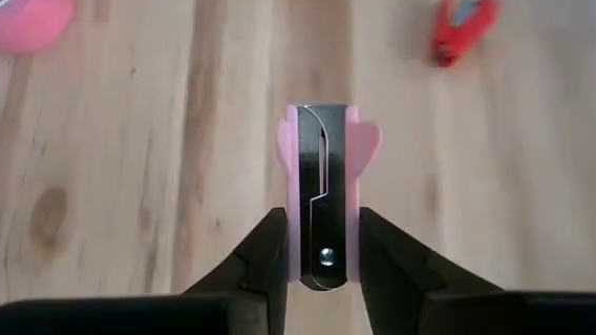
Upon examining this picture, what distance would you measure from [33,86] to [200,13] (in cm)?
10.2

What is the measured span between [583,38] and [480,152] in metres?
0.090

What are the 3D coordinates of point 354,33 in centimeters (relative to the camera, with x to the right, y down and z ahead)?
(3.1, -7.5, 18.8)

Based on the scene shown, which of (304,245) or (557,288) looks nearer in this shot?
(304,245)

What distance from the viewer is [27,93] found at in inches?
7.19

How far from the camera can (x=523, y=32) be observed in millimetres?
188

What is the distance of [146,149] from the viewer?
0.583 feet

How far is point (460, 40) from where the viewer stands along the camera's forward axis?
17.1cm

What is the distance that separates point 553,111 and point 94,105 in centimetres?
24.7

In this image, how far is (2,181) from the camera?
0.175 m

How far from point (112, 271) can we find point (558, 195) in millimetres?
229

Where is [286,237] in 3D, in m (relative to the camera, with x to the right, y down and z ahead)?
(-0.003, 0.018, 0.089)

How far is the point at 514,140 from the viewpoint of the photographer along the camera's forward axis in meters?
0.179

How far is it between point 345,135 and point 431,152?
3.58 inches

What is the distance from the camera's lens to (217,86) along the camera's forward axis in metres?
0.183

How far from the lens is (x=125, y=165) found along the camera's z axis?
0.578ft

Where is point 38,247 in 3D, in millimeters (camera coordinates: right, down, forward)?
(-133, 41, 169)

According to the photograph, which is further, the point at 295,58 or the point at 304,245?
the point at 295,58

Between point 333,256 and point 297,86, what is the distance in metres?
0.109

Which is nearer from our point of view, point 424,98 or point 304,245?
point 304,245

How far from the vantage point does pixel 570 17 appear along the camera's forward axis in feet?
0.623
